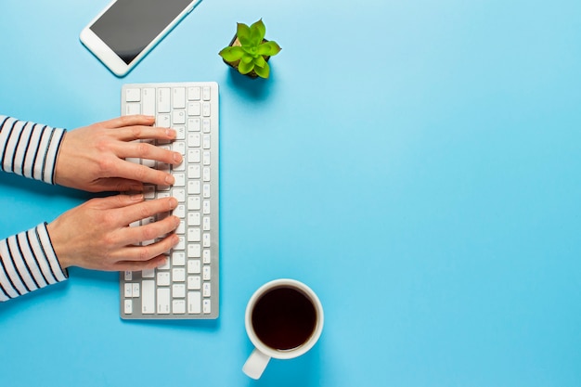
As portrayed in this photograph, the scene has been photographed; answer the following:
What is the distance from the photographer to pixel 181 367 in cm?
75

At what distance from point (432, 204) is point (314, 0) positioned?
0.39 metres

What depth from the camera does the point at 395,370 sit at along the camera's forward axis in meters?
0.76

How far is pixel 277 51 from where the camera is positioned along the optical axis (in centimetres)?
69

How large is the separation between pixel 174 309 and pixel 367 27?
554 millimetres

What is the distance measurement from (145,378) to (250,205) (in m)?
0.32

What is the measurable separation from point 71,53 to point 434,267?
0.69m

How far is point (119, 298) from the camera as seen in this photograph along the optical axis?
756 millimetres

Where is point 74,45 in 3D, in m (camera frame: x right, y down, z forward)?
(-0.35, -0.24, 0.77)

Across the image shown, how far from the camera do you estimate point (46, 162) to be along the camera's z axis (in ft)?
2.34

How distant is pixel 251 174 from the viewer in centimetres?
76

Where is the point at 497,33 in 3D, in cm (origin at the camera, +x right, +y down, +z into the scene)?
(35, -27, 78)

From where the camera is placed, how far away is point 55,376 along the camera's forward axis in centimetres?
75

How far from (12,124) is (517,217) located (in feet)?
2.69

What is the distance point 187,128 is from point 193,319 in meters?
0.31

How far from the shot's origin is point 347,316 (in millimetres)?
759

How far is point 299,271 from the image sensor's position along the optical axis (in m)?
0.76

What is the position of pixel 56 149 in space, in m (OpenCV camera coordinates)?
(-0.36, -0.07, 0.71)
